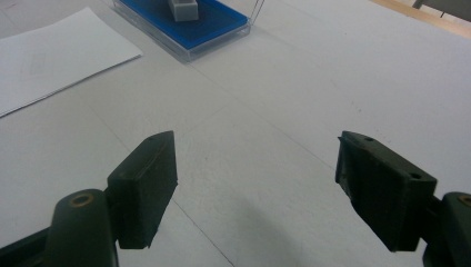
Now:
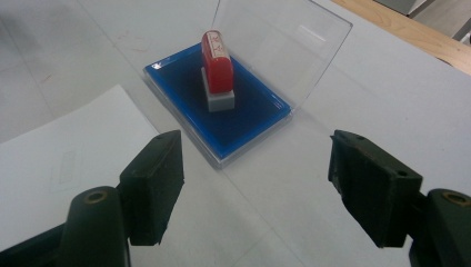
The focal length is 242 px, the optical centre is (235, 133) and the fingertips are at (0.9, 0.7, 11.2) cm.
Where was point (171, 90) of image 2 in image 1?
[140, 8]
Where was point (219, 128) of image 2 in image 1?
[186, 31]
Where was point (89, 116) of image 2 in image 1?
[59, 30]
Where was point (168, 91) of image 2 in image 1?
[137, 9]
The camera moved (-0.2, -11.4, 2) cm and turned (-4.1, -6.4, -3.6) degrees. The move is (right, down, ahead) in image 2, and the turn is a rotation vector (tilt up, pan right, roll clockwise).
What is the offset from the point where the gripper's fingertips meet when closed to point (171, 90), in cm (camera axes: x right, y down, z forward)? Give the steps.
In image 1: (140, 8)
Lens distortion: small
With the camera's turn undone = (140, 8) rotated by (4.1, 6.4, 3.6) degrees = (175, -15)
Disparity in y = -15 - 90 = -105 px
Pixels from centre = -15 - 133 = -148 px
Depth = (focal length · move down - pixels from centre · move ahead) / disparity = (242 · (-11.4) - (-148) · 2) / (-105) = (-2758.8 - (-296)) / (-105) = -2462.8 / (-105) = 23.5 cm
Right of the camera = (x - centre x) · depth / focal length = (171 - 235) · 23.5 / 242 = -6.2 cm
Down from the camera = (y - centre y) · depth / focal length = (90 - 133) · 23.5 / 242 = -4.2 cm
From the fingertips = (right, down, depth) - fingertips = (-6.2, -4.2, 23.5) - (0.9, 0.7, 11.2) = (-7.1, -4.9, 12.3) cm
Would the fingertips close on that exact spot? no
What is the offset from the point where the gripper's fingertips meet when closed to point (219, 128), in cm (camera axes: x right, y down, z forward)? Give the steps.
In image 1: (186, 31)
Lens distortion: small
With the camera's turn undone = (186, 31) rotated by (4.1, 6.4, 3.6) degrees = (220, 10)
Disparity in y = 10 - 128 = -118 px
Pixels from centre = 10 - 133 = -123 px
Depth = (focal length · move down - pixels from centre · move ahead) / disparity = (242 · (-11.4) - (-123) · 2) / (-118) = (-2758.8 - (-246)) / (-118) = -2512.8 / (-118) = 21.3 cm
Right of the camera = (x - centre x) · depth / focal length = (219 - 235) · 21.3 / 242 = -1.4 cm
Down from the camera = (y - centre y) · depth / focal length = (128 - 133) · 21.3 / 242 = -0.4 cm
From the fingertips = (right, down, depth) - fingertips = (-1.4, -0.4, 21.3) - (0.9, 0.7, 11.2) = (-2.3, -1.1, 10.1) cm
Would the fingertips close on that exact spot? no
